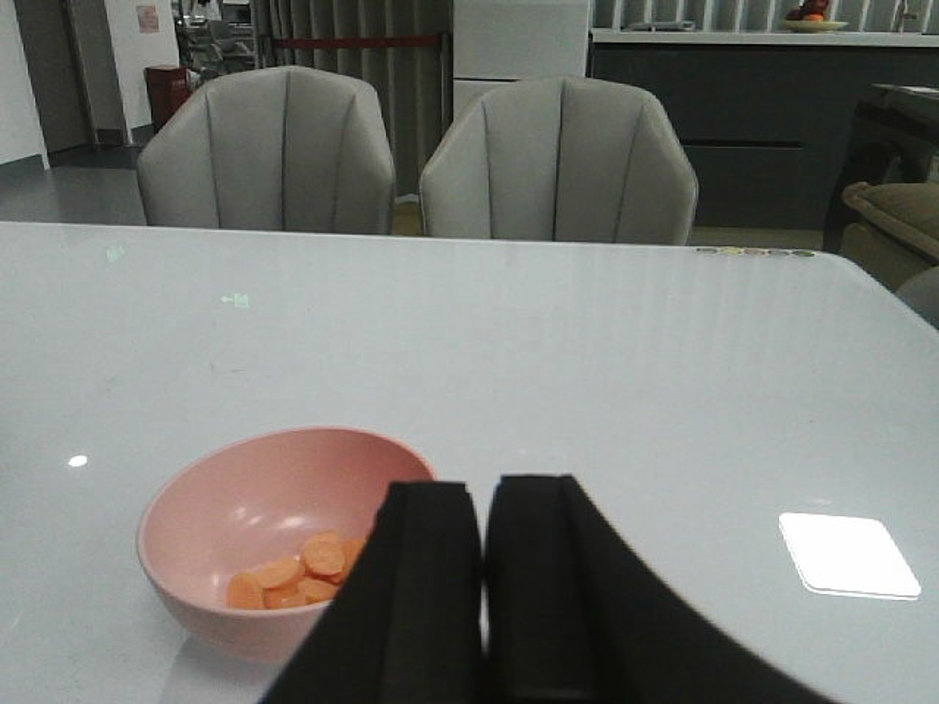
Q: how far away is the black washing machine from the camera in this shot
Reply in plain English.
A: Looks like 1798 mm.
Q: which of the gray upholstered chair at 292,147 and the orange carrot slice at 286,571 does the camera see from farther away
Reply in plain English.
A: Probably the gray upholstered chair.
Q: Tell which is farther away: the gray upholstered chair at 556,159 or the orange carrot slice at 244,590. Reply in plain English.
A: The gray upholstered chair is farther.
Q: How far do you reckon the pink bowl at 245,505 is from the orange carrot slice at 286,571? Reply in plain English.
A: ~50 mm
